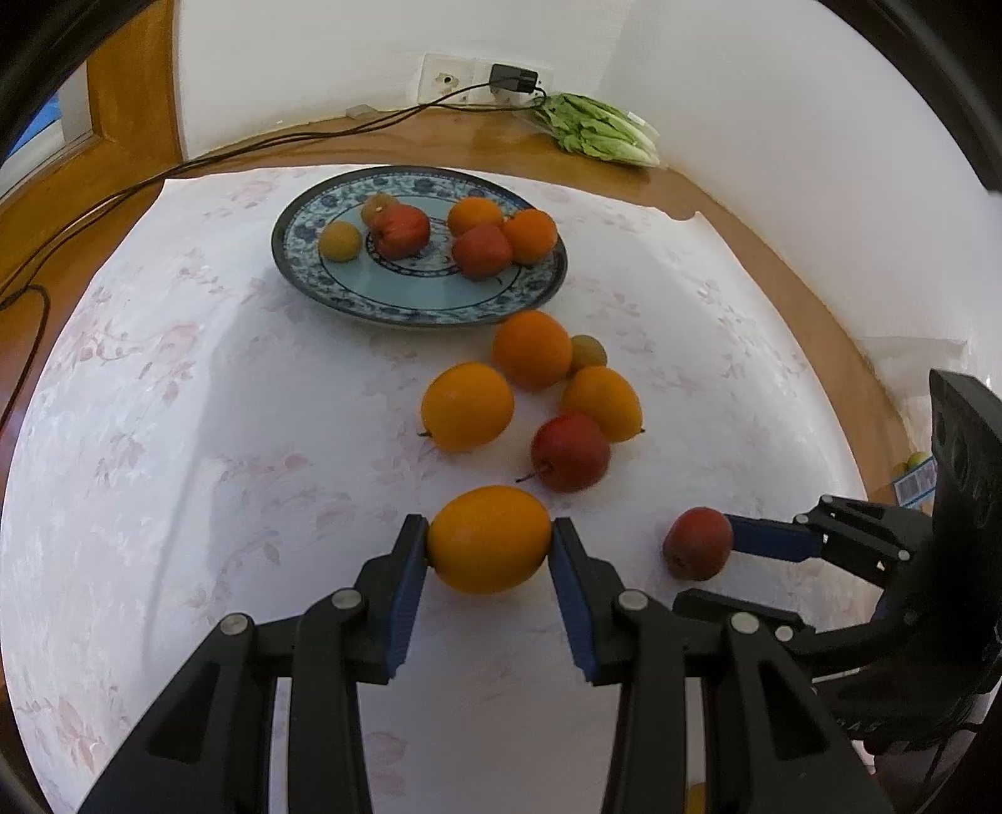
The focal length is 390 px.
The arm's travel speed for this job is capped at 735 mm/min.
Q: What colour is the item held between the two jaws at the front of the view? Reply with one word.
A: Orange
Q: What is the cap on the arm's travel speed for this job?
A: The arm's travel speed is capped at 735 mm/min.
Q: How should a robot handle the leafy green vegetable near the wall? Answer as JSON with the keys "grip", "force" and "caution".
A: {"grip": "hold it around the pale, firmer stem end", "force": "light", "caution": "avoid crushing the leaves or snagging the nearby cables"}
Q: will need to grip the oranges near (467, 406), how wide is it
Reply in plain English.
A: In reality, the oranges near (467, 406) is 3.6 centimeters wide.
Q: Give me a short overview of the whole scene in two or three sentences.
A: A table with a pale, flower-patterned cover holds a patterned plate and a scattering of round, fruit-like items. Black gripper jaws reach in from the front, and another black gripper is at the right. Behind the cover there are cables, a wall socket and a leafy green vegetable.
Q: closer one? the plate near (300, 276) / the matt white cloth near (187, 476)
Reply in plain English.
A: Of the plate near (300, 276) and the matt white cloth near (187, 476), nearest the camera position is the matt white cloth.
